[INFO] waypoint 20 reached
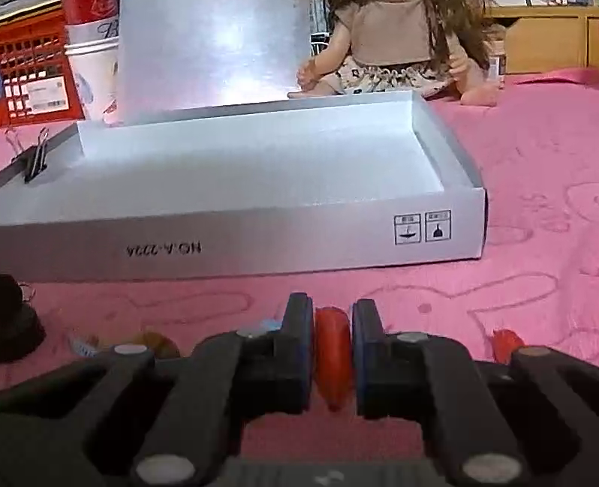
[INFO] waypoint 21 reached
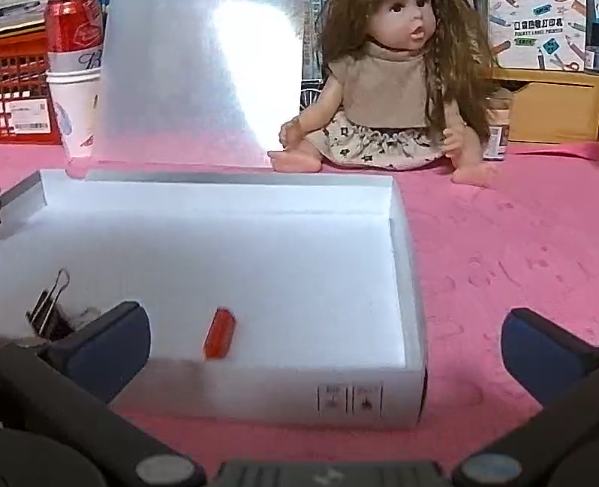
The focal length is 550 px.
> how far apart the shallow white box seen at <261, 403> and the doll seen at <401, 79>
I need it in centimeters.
Approximately 38.1 centimeters.
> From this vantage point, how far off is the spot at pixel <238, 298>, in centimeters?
Approximately 32.7 centimeters.
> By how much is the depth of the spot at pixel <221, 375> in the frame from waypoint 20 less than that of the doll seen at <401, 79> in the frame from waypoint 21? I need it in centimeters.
43.1 centimeters.
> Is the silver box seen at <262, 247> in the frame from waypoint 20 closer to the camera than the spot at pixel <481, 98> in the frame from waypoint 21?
Yes.
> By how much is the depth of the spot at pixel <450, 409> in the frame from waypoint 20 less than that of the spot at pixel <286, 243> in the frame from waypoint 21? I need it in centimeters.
31.3 centimeters.
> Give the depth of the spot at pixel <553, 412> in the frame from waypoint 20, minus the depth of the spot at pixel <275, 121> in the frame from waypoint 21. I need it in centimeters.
-49.4 centimeters.
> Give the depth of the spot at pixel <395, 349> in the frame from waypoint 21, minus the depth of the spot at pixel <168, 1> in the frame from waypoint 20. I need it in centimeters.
-31.0 centimeters.
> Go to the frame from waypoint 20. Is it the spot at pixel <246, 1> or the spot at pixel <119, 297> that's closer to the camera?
The spot at pixel <119, 297>.
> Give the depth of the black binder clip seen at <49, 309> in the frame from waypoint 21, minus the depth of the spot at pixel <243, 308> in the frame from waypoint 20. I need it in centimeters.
4.5 centimeters.
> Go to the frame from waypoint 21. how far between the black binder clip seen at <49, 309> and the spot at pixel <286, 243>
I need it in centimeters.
Approximately 16.7 centimeters.
